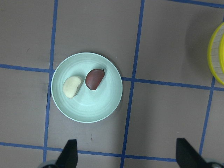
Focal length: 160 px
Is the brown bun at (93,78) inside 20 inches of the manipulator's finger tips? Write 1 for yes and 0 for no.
1
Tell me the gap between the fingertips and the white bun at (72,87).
Straight-line range from the fingertips to the white bun at (72,87): 12.1 inches.
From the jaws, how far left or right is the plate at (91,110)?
Relative to the jaws, the side-to-side position of the plate at (91,110) is 3.1 inches to the left.
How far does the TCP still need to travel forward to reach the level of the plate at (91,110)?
Along the tool axis, the plate at (91,110) sits beyond the tool tip by 12.5 inches.
